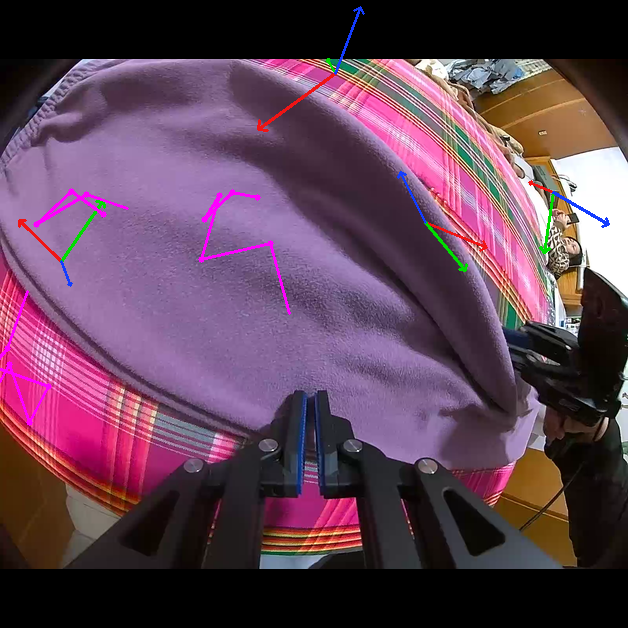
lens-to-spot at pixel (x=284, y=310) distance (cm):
12
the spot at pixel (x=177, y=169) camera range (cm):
9
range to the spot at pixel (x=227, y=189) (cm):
10
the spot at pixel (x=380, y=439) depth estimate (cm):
14
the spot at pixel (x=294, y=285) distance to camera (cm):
11
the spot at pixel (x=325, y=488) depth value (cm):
6
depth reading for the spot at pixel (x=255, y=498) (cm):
5
